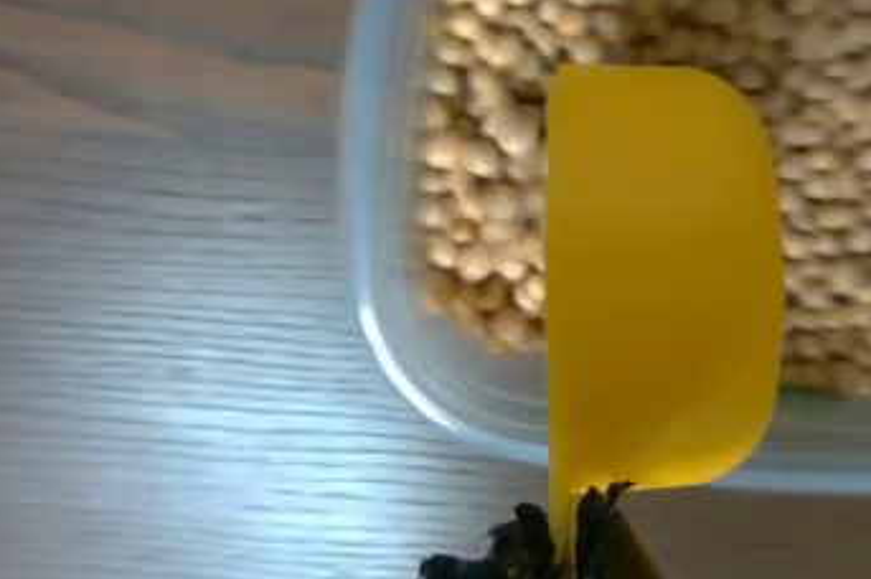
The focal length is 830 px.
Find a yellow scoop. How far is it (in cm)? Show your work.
Position in the image: (664, 209)
Edge pixels: (660, 70), (669, 486)
Apparent size = √((669 - 660)² + (486 - 70)²) = 416 px
True size ≈ 5.9 cm
Depth = focal length · true size / apparent size = 830 · 5.9 / 416 = 11.8 cm
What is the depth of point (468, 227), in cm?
16.5
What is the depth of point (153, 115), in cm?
20.4
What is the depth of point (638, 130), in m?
0.114
